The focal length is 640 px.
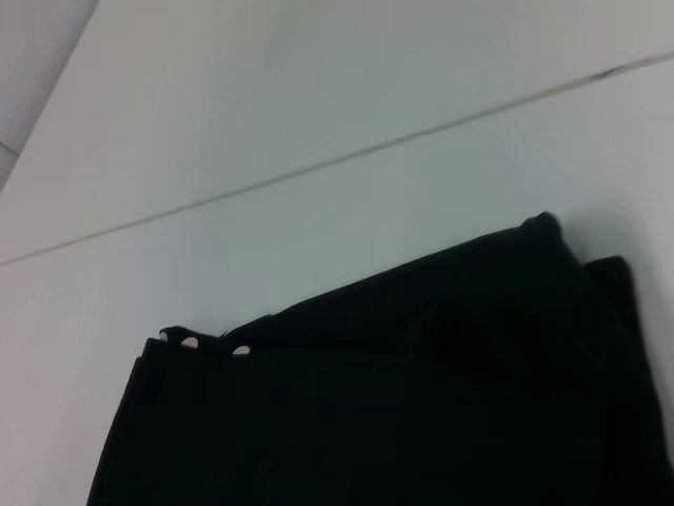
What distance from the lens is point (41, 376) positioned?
47.8cm

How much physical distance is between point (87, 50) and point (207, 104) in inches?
15.53

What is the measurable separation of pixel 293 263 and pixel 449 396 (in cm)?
14.2

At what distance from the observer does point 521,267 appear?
0.871ft

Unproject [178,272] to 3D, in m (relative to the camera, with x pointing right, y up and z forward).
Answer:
(-0.112, -0.012, 0.436)

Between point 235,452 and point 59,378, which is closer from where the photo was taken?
point 235,452

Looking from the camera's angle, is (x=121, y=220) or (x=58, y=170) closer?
(x=121, y=220)

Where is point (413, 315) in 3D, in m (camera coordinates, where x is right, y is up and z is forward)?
(0.032, -0.027, 0.287)

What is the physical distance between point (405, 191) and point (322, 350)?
0.315 ft

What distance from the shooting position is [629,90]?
28.4cm

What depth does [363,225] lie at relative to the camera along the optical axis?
0.345m

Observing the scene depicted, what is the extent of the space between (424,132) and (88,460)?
278mm

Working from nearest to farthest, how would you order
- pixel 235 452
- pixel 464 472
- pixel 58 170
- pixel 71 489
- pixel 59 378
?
pixel 464 472 → pixel 235 452 → pixel 71 489 → pixel 59 378 → pixel 58 170

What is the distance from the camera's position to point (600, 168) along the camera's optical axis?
0.273 metres

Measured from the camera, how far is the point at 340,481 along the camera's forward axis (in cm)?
26.5

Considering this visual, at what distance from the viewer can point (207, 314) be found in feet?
1.282

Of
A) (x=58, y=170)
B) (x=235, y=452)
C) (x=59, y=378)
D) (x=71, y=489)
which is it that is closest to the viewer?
(x=235, y=452)

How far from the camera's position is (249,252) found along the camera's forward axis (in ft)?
1.305

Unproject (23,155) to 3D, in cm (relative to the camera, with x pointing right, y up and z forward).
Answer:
(-38.8, 12.1, 78.2)

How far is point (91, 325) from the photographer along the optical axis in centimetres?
47.2

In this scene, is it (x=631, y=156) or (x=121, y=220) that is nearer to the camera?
(x=631, y=156)

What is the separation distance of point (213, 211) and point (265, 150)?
57 mm

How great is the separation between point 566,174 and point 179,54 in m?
0.466
